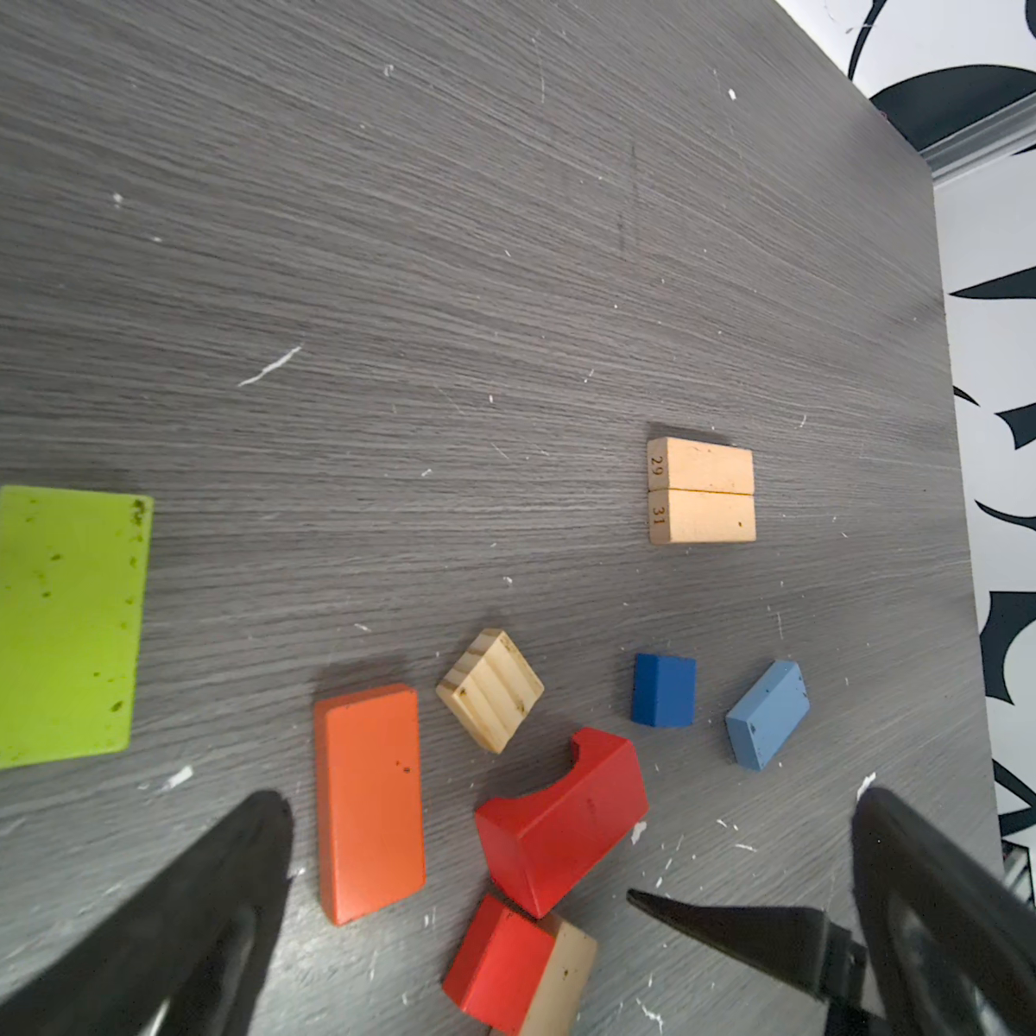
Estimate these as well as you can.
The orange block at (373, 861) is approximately 1.2 in in width.
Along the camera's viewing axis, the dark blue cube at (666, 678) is 10.7 in out.
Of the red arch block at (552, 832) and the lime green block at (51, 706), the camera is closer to the lime green block.
